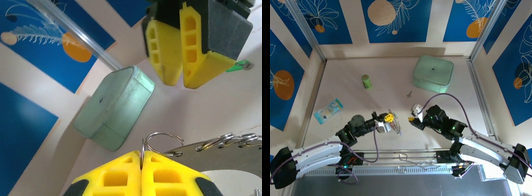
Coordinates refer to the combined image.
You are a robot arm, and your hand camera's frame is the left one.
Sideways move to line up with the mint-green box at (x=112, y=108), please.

7.5 centimetres left

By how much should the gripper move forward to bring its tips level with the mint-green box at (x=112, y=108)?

32.7 centimetres

